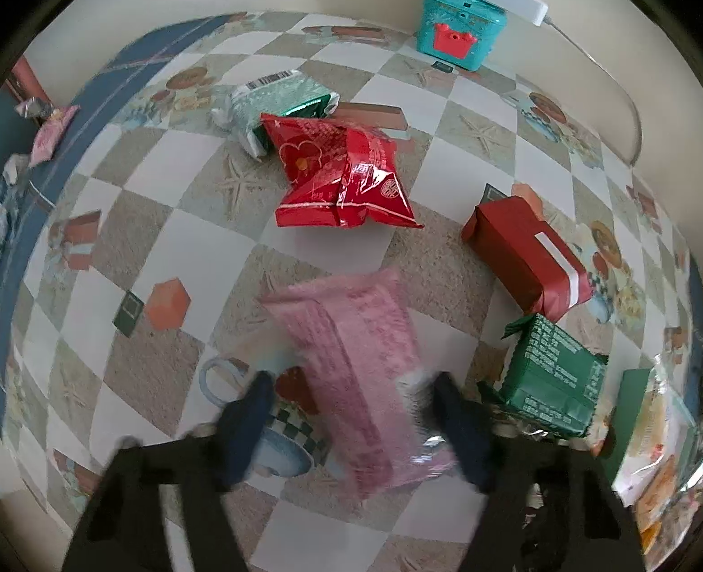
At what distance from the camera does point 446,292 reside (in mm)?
143

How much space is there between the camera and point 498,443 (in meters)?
0.063

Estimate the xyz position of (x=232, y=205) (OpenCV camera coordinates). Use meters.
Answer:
(-0.070, -0.048, 0.148)

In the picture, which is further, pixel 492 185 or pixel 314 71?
pixel 314 71

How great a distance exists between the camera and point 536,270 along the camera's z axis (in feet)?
0.366

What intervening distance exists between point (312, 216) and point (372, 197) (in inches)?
1.15

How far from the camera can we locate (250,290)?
0.448 ft

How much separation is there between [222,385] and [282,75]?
0.660ft

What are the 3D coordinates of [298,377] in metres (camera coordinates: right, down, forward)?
(-0.026, 0.044, 0.127)

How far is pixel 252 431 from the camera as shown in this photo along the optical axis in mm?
80

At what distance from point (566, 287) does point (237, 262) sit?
172 mm

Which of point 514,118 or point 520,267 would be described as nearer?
point 520,267

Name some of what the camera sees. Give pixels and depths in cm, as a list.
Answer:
- pink snack packet (352,368): 9.5 cm
- bright red bag (343,174): 11.1 cm
- dark red packet (527,255): 11.6 cm
- green packet (551,373): 9.0 cm
- mint-green packet (275,106): 13.7 cm

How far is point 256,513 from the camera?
0.105m

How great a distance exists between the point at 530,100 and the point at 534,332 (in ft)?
0.930

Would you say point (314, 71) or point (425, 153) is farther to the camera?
point (314, 71)

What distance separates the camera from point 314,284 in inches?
4.51

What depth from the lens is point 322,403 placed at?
96 mm
